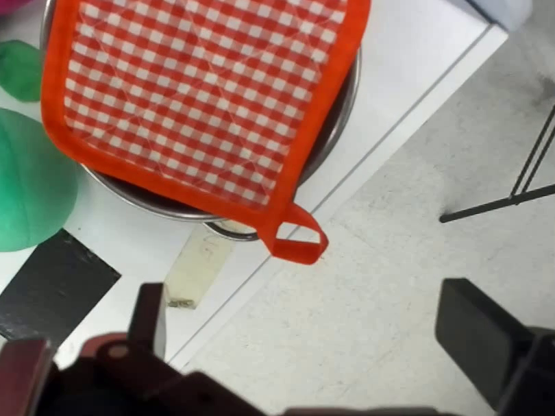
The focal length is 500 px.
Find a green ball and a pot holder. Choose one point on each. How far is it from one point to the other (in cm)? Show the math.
Green ball: at (1, 179), depth ≈ 21.6 cm
Pot holder: at (201, 102), depth ≈ 19.7 cm
Gap in the image plane ≈ 9.0 cm
Depth gap = 21.6 − 19.7 = 1.9 cm
Straight-line distance = √(gap in the image plane² + depth gap²) = √(9.0² + 1.9²) = 9.2 cm
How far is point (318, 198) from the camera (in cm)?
26.4
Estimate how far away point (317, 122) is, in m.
0.190
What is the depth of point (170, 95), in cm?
19.8
